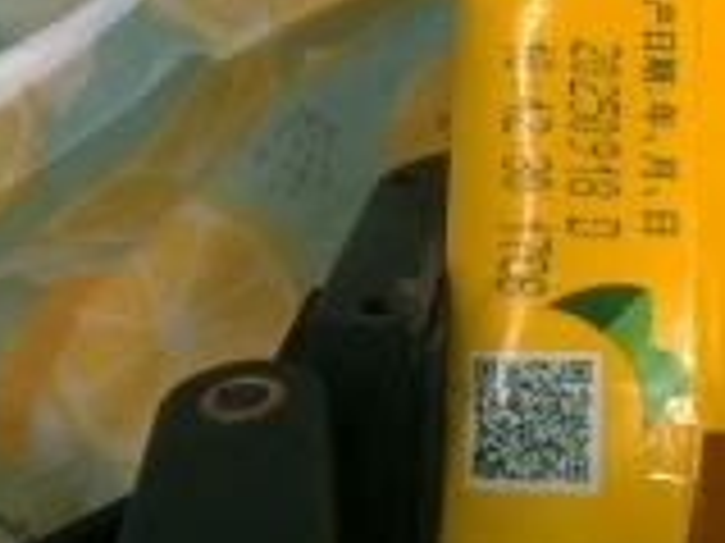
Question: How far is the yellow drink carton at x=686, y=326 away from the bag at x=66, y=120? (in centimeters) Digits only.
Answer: 8.4

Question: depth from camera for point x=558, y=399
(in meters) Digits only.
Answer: 0.077

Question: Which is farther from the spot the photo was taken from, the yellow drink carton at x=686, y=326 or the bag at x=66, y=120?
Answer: bag

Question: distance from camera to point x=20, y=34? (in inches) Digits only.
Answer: 5.5

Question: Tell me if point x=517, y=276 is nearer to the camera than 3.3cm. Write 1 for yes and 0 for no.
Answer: 0

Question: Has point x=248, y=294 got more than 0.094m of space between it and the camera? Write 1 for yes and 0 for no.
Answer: 1

